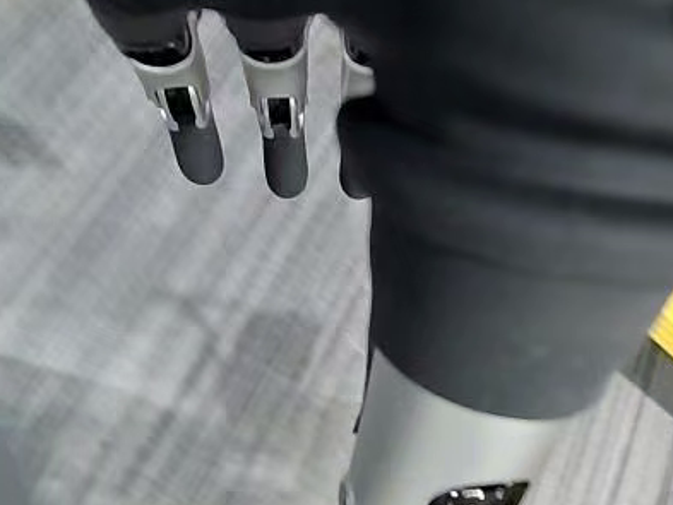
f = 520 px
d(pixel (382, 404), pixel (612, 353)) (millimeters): 34
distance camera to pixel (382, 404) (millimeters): 81
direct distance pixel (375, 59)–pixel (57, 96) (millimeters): 625
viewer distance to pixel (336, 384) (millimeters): 613
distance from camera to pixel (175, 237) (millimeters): 586
